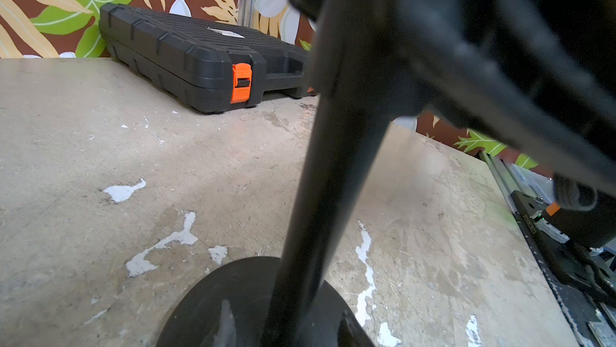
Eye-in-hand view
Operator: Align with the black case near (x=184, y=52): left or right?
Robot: Pretty sure it's left.
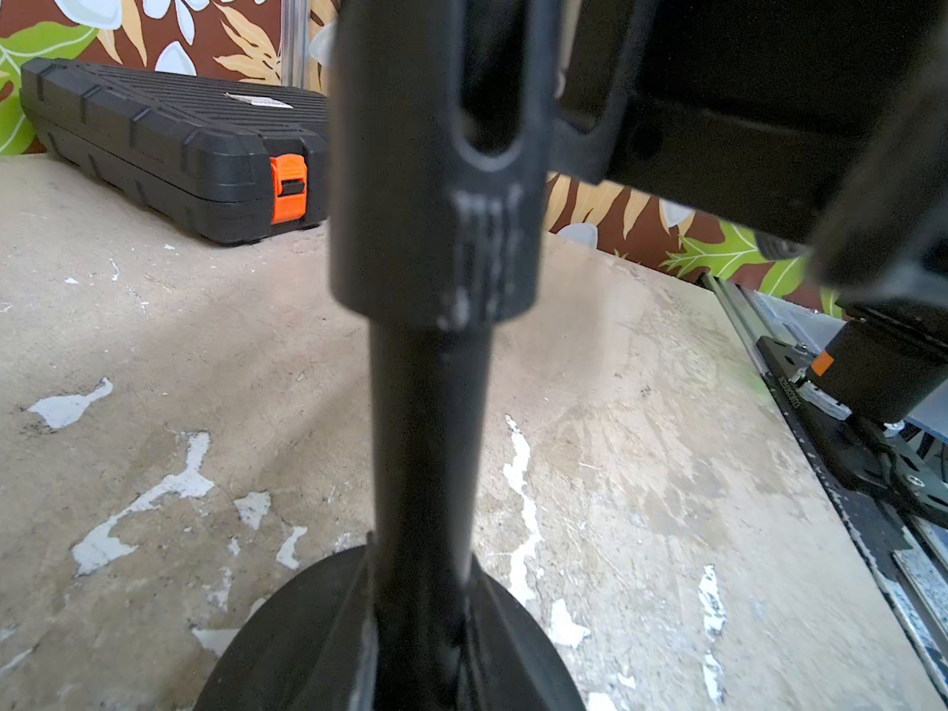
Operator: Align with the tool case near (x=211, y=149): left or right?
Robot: Pretty sure it's left.
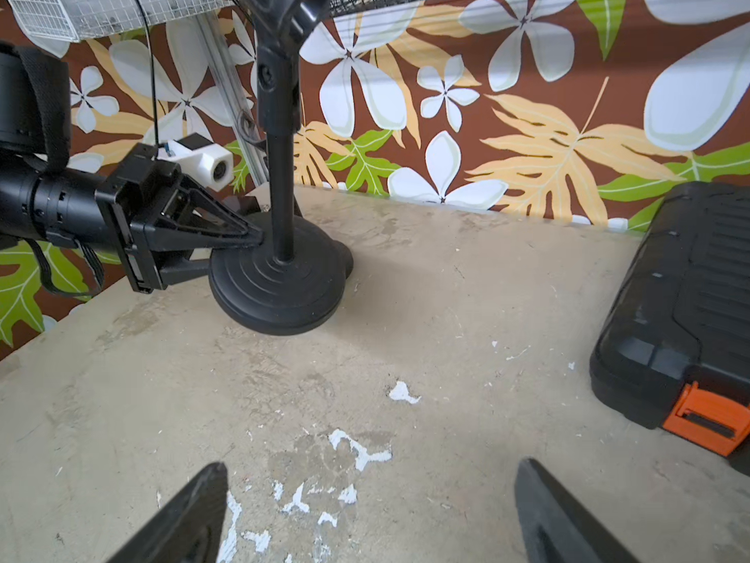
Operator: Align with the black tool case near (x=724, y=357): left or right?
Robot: Pretty sure it's right.
